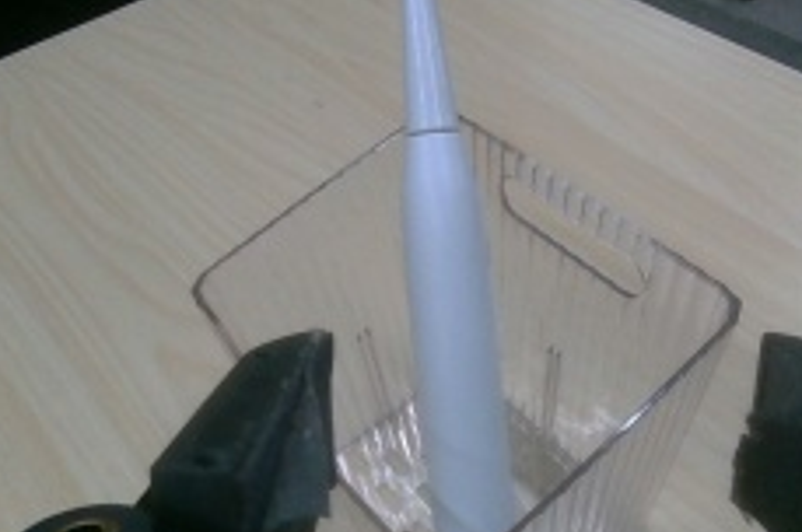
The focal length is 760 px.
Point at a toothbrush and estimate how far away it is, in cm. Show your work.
Location: (450, 288)
Opposite edges: (408, 240), (481, 232)
Apparent span = sqrt((481 - 408)**2 + (240 - 232)**2) = 73 px
Physical span ~ 2.0 cm
Depth = focal length * physical span / apparent span = 760 * 2.0 / 73 = 20.8 cm
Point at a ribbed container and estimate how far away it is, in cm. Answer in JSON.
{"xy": [614, 316], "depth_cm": 21.2}
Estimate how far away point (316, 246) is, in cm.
22.1
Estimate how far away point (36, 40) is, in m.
0.59
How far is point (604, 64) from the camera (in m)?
0.43
